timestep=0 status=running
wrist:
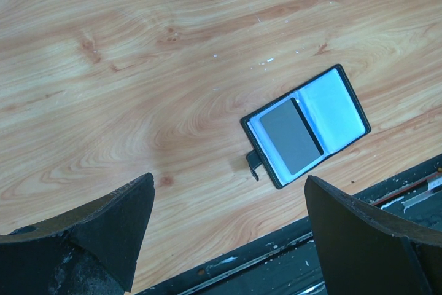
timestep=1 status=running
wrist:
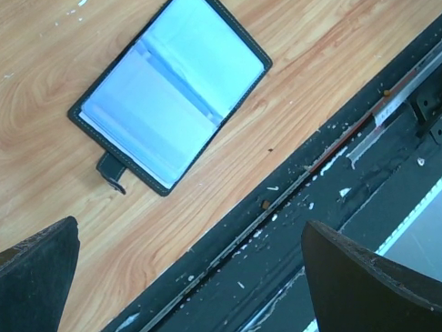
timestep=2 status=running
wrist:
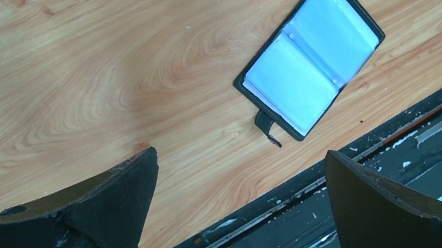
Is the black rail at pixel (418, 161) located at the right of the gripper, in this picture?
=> Yes
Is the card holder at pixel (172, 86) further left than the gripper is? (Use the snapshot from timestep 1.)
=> Yes
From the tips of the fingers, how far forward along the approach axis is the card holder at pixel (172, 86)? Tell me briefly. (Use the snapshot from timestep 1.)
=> Roughly 17.7 cm ahead of the tips.
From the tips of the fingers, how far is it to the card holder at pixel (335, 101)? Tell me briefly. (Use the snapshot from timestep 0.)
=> roughly 25.4 cm
